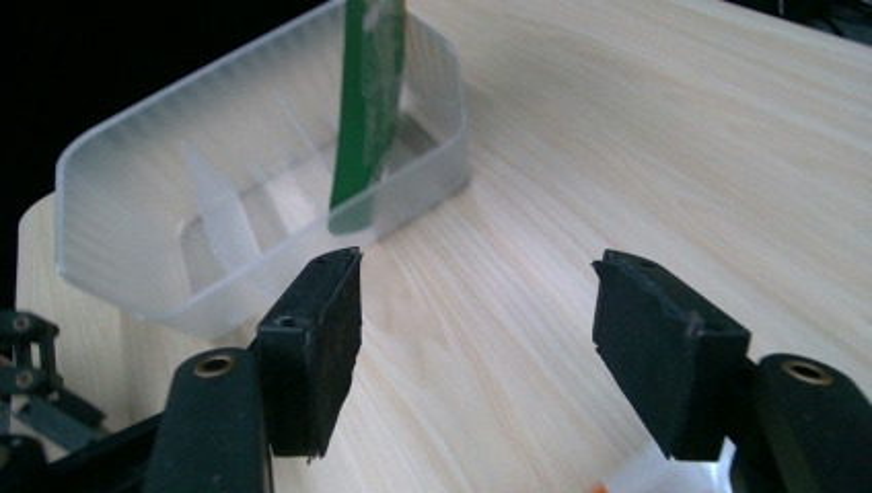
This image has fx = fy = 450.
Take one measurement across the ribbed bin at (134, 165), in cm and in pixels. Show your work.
Physical size ≈ 23.6 cm
Opposite edges: (66, 280), (460, 66)
Size in the image = √((460 - 66)² + (280 - 66)²) = 448 px
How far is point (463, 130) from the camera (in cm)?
26.9
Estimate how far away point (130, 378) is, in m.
0.29
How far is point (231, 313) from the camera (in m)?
0.27
